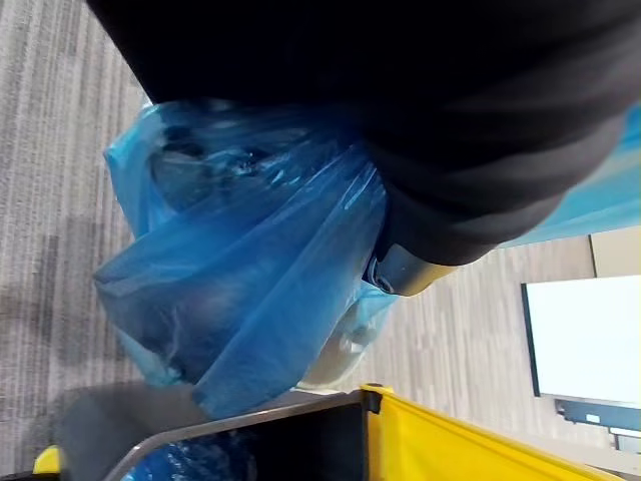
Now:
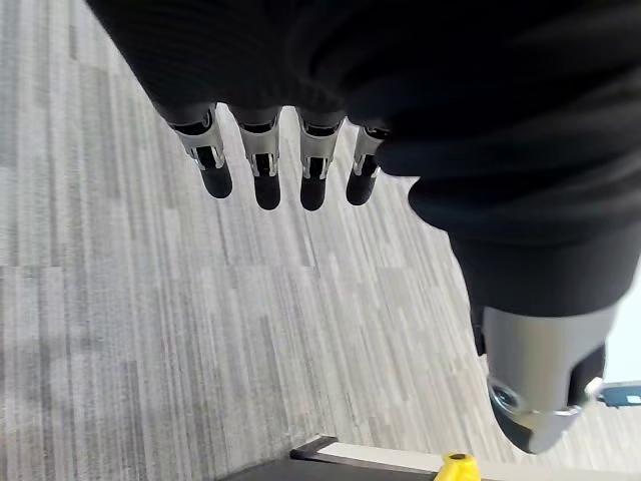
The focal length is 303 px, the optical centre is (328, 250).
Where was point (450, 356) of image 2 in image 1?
[418, 340]
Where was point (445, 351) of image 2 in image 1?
[414, 334]
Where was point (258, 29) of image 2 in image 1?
on the gripper
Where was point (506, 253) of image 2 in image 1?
on the gripper
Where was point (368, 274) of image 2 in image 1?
hidden
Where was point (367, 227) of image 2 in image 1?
hidden
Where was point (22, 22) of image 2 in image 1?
out of view
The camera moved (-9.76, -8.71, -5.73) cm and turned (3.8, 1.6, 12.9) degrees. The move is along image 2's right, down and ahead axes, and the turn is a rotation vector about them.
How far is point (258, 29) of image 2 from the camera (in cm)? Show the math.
Match in image 1: it moves with the camera, so can't triangulate
Estimated depth ≈ 5.7 cm
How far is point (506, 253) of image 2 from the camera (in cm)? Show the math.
Match in image 1: it moves with the camera, so can't triangulate
Estimated depth ≈ 6.3 cm
